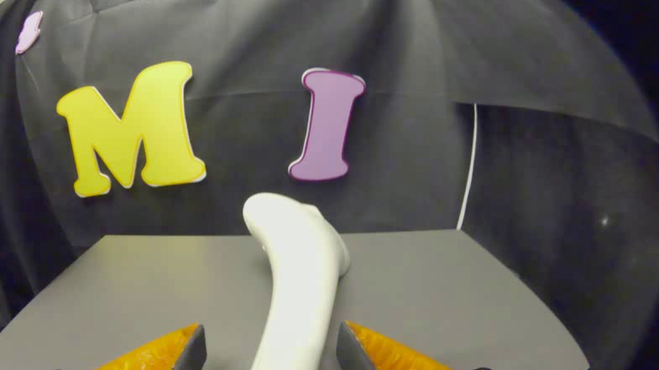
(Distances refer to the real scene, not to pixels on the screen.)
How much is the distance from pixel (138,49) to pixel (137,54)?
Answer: 0.014 meters
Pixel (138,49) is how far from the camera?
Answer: 0.415 meters
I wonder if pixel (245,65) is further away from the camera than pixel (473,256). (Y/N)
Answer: Y
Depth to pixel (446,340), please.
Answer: 0.151 meters
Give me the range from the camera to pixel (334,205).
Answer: 0.696 meters
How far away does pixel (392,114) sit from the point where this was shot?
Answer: 0.622 meters
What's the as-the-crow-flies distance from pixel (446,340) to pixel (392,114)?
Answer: 0.571 meters
